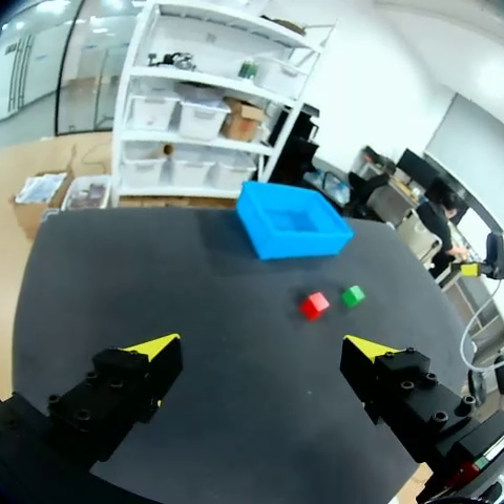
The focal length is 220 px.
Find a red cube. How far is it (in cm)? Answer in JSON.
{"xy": [314, 305], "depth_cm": 34.4}
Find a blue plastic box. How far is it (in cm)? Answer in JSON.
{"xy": [305, 245], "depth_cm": 43.2}
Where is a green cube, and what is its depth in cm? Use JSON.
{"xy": [354, 297], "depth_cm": 39.9}
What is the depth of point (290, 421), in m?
0.225
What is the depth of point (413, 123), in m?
2.112
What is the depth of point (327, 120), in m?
1.941
